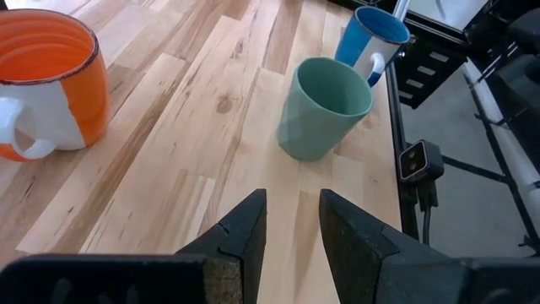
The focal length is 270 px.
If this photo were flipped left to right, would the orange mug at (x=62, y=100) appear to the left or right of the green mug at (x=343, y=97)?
Right.
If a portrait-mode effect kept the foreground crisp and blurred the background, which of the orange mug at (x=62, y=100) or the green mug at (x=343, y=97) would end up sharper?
The orange mug.
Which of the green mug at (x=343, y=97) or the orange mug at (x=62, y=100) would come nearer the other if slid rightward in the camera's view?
The orange mug.
